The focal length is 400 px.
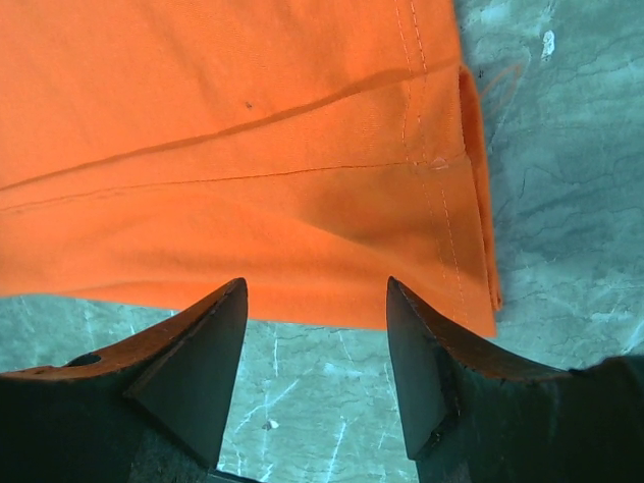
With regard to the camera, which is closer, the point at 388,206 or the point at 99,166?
the point at 388,206

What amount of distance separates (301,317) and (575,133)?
0.148m

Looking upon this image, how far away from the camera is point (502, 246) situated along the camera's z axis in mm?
161

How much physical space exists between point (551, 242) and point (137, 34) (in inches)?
7.75

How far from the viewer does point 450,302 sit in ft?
0.602

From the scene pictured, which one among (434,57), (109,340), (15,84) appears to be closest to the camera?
(434,57)

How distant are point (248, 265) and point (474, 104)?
0.129 meters

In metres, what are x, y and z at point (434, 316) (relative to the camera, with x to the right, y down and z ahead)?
(0.029, 0.020, 0.104)

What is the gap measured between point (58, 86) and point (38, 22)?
0.029m

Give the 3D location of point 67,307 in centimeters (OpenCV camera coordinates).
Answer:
(-19.5, 5.0, 30.8)

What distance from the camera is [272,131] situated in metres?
0.168

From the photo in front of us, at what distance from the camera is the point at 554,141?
13.7cm

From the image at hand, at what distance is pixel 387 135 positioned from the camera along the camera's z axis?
15.8 centimetres

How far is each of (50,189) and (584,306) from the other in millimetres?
294

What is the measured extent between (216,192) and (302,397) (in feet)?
0.463

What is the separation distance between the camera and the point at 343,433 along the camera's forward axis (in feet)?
0.829

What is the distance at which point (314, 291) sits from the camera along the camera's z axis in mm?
201

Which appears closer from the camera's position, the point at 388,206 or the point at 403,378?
the point at 403,378

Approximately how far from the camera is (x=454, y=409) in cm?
6.6

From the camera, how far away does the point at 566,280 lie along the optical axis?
157mm

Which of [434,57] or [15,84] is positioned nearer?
[434,57]

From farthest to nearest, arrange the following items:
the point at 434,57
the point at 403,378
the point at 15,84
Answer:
the point at 15,84 → the point at 434,57 → the point at 403,378

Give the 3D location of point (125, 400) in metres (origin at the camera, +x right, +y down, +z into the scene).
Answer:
(-0.031, 0.025, 0.063)
